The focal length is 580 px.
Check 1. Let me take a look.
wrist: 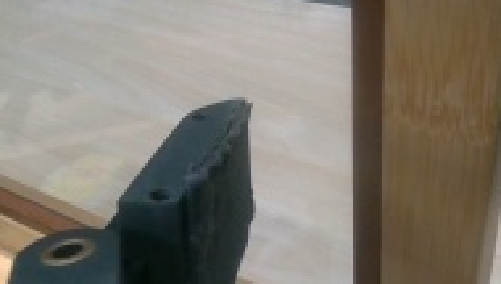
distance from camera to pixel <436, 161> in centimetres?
~8.6 cm
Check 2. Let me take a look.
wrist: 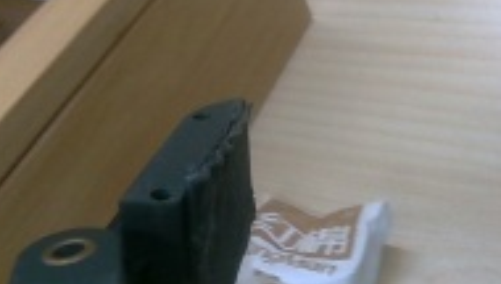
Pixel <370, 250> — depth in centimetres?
~16.7 cm
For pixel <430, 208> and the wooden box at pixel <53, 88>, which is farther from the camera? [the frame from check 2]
pixel <430, 208>
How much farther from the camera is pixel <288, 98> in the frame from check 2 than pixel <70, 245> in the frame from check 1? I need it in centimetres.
17.4 cm
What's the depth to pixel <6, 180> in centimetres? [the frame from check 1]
~20.1 cm
